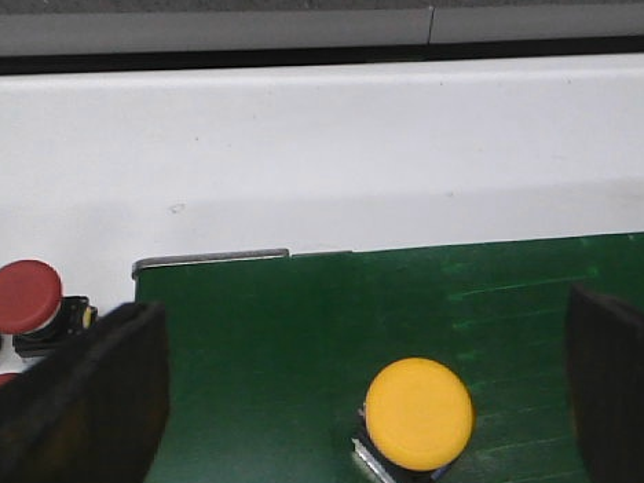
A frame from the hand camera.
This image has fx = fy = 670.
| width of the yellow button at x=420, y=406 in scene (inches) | 1.5 |
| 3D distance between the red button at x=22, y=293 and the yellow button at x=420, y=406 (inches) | 8.0 |
